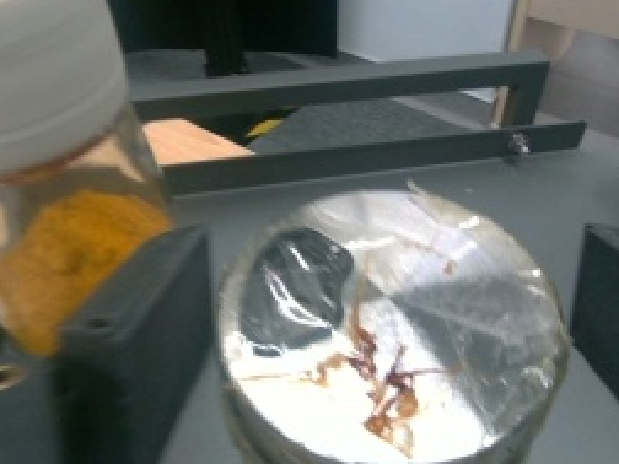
| excess range of pixel (576, 430) relative to the foil-sealed jar at (391, 332) (millimeters) | 105 |
| pixel (494, 158) depth (from camera) (millimeters) | 279 |
| lens-to-pixel (568, 77) distance (millimeters) | 1811 |
| closer to camera (pixel (271, 180) vs pixel (485, 13)) | pixel (271, 180) |
| depth of pixel (576, 47) (millimeters) | 1954 |
| pixel (92, 389) range from camera (millimeters) | 70 |
